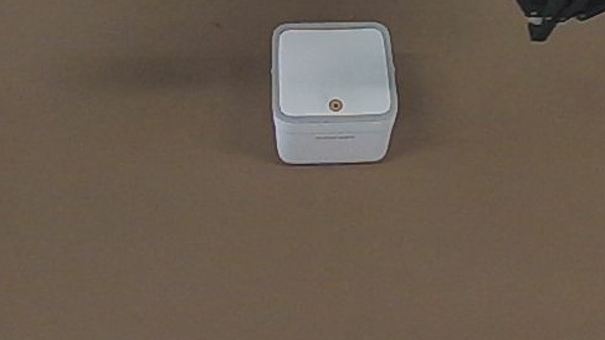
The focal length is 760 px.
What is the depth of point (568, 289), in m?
0.901
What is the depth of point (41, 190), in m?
0.966
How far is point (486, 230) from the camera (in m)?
0.944
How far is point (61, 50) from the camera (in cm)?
109.4
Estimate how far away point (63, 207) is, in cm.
94.9
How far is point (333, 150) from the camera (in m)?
0.957
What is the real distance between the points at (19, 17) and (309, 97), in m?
0.495
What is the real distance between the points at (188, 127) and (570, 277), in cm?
51.8
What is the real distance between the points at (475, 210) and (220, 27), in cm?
44.9
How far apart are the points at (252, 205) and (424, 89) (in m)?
0.294
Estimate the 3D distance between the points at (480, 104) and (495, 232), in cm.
18.9
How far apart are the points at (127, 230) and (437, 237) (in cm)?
38.1
